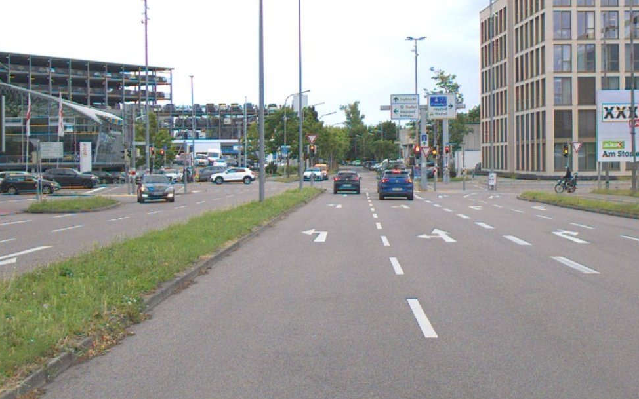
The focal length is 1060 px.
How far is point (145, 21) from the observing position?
253 ft

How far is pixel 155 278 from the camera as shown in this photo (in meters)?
13.2

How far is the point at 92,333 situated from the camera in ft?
30.2

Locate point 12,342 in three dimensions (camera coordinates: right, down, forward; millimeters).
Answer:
(-2322, 1035, 8115)

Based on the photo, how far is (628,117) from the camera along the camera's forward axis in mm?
65138

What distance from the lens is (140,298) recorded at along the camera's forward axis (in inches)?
451

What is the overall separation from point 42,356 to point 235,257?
11.1m

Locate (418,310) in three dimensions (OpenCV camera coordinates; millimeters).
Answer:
(1105, 1167, 11748)

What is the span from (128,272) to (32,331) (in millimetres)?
5199

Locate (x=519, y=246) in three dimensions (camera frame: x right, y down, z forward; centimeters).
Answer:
(405, 92, 2142)

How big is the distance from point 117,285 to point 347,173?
57.1 m

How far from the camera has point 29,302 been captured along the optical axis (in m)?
10.8

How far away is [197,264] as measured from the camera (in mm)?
16176

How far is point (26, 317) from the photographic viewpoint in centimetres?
896

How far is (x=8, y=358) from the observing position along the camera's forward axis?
24.1ft

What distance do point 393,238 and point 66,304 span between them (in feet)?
47.8
